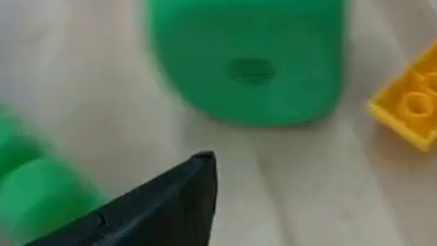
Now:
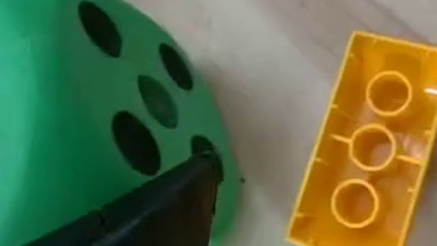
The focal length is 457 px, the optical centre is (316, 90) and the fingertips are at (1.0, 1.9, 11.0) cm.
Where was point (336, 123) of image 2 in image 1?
[421, 66]
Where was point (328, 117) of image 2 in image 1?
[417, 62]
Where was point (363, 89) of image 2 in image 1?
out of view
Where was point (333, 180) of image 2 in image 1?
[407, 90]
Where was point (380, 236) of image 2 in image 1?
[426, 122]
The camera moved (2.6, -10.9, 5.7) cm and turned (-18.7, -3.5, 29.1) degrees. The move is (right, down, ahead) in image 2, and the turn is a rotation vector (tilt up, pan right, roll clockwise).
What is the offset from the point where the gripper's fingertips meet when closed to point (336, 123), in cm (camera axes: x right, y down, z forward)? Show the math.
Same point in image 1: (421, 66)
Lens distortion: small
With the camera's turn undone = (421, 66) rotated by (18.7, 3.5, -29.1) degrees = (393, -150)
Parallax in y = -150 − 123 = -273 px
Pixels from centre = -150 − 90 = -240 px
Depth = (focal length × move down − pixels from centre × move ahead) ÷ parallax = (457 × (-10.9) − (-240) × 5.7) ÷ (-273) = (-4981.3 − (-1368)) ÷ (-273) = -3613.3 ÷ (-273) = 13.2 cm
Right of the camera = (x − centre x) × depth ÷ focal length = (336 − 316) × 13.2 ÷ 457 = 0.6 cm
Down from the camera = (y − centre y) × depth ÷ focal length = (123 − 90) × 13.2 ÷ 457 = 1.0 cm
From the fingertips = (right, down, depth) − fingertips = (0.6, 1.0, 13.2) − (1.0, 1.9, 11.0) = (-0.4, -0.9, 2.2) cm
Would closing now pinch that exact spot? no
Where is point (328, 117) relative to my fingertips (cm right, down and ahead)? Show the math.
Same point in image 1: (417, 62)
Lens distortion: small
With the camera's turn undone = (417, 62) rotated by (18.7, 3.5, -29.1) degrees = (387, -152)
Parallax in y = -152 − 117 = -269 px
Pixels from centre = -152 − 90 = -242 px
Depth = (focal length × move down − pixels from centre × move ahead) ÷ parallax = (457 × (-10.9) − (-242) × 5.7) ÷ (-269) = (-4981.3 − (-1379.4)) ÷ (-269) = -3601.9 ÷ (-269) = 13.4 cm
Right of the camera = (x − centre x) × depth ÷ focal length = (328 − 316) × 13.4 ÷ 457 = 0.4 cm
Down from the camera = (y − centre y) × depth ÷ focal length = (117 − 90) × 13.4 ÷ 457 = 0.8 cm
From the fingertips = (right, down, depth) − fingertips = (0.4, 0.8, 13.4) − (1.0, 1.9, 11.0) = (-0.6, -1.1, 2.4) cm
Would closing now pinch that exact spot? no
